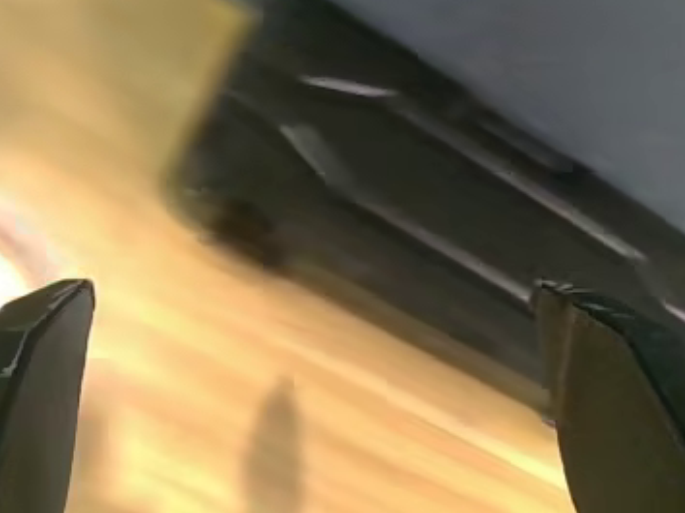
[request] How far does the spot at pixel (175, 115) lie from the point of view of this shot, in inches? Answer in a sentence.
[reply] The z-distance from the camera to the spot at pixel (175, 115) is 9.7 in.
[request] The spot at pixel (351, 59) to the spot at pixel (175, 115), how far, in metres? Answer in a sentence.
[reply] A straight line from the spot at pixel (351, 59) to the spot at pixel (175, 115) would be 0.059 m long.
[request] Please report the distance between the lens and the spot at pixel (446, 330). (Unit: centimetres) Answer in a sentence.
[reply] The spot at pixel (446, 330) appears at a camera distance of 25.1 cm.
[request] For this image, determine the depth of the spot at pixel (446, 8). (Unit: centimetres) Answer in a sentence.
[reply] From where the picture was taken, the spot at pixel (446, 8) is about 23.5 cm away.
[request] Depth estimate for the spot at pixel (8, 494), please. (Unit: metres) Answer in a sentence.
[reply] From the lens, the spot at pixel (8, 494) is about 0.078 m away.
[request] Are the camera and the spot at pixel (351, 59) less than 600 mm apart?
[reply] yes
